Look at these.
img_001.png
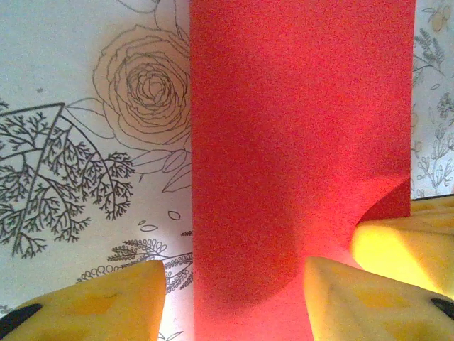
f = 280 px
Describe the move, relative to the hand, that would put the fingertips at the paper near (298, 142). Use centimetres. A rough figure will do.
right by 2 / up by 4 / forward by 3
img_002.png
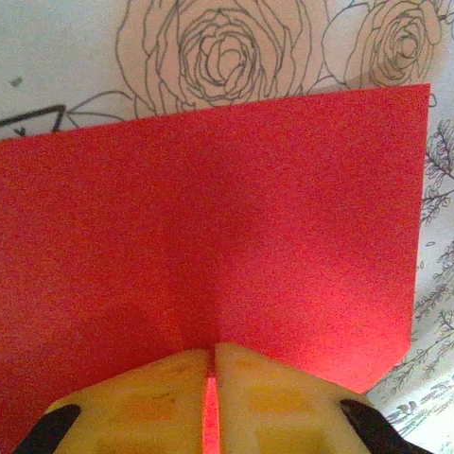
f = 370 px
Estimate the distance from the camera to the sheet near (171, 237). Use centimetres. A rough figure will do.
7
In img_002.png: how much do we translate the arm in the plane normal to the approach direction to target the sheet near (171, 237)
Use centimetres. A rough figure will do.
left by 1 / up by 4
